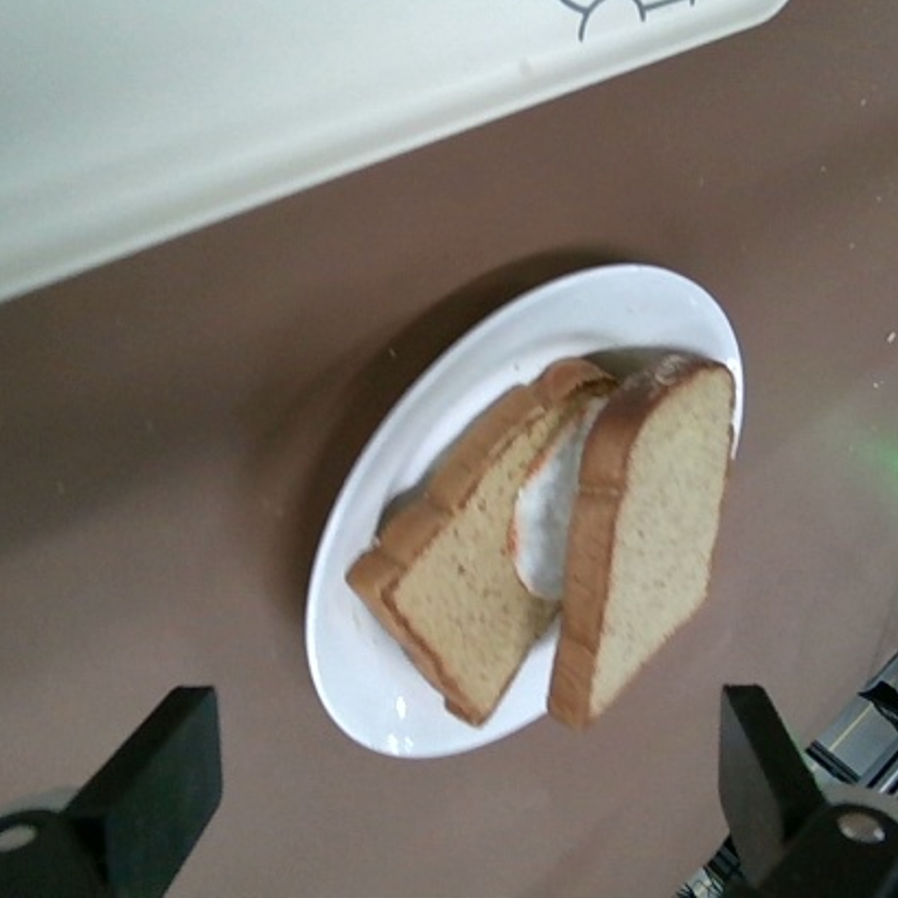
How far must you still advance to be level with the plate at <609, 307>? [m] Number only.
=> 0.165
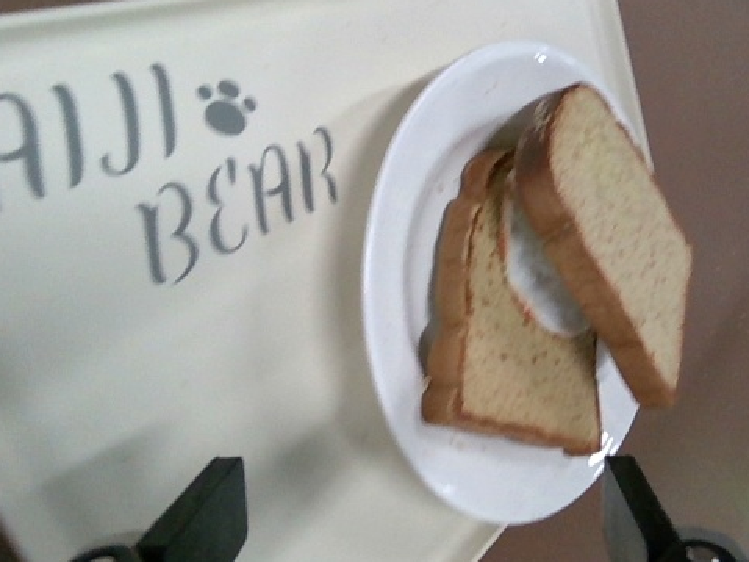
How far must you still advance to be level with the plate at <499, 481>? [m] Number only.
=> 0.109
